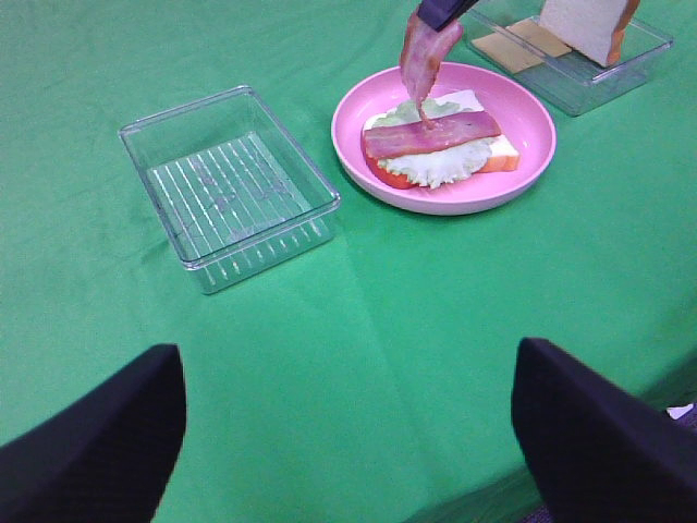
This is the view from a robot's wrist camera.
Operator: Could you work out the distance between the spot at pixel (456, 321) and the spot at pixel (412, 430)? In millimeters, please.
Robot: 92 millimeters.
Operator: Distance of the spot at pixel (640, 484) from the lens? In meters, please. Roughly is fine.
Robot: 0.07 meters.
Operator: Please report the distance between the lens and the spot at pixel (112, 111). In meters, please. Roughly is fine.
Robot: 0.59 meters.
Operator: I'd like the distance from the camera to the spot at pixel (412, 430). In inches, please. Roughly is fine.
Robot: 14 inches.
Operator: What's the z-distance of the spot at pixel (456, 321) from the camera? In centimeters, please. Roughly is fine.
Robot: 41 centimeters.
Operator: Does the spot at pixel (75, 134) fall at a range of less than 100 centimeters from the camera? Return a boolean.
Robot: True
